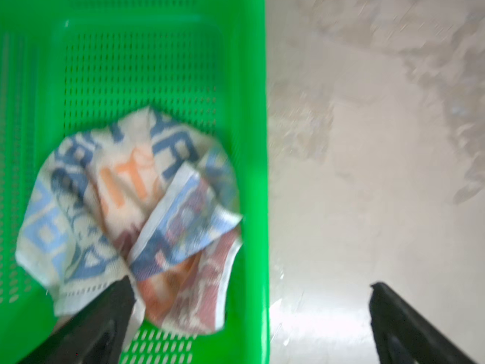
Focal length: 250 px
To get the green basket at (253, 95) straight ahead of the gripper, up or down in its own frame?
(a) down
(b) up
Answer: b
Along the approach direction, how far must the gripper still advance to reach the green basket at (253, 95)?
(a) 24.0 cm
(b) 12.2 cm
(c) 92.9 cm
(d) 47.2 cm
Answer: b
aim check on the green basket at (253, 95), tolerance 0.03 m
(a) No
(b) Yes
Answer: a
